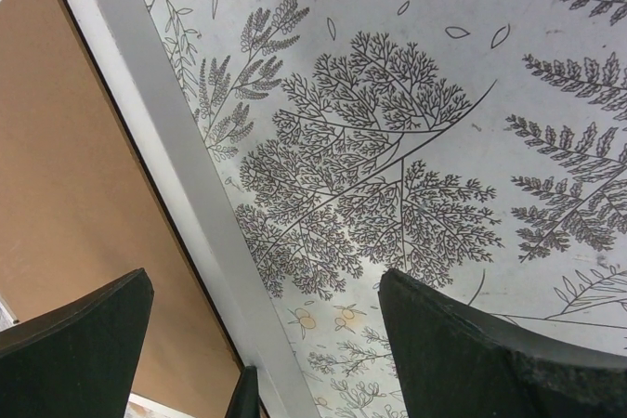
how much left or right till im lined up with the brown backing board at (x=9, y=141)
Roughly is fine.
Just about 17 centimetres left.

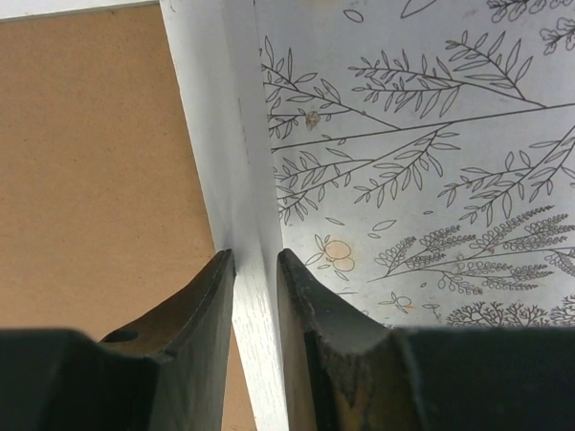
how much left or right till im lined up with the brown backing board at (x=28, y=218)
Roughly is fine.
Just about 10 centimetres left.

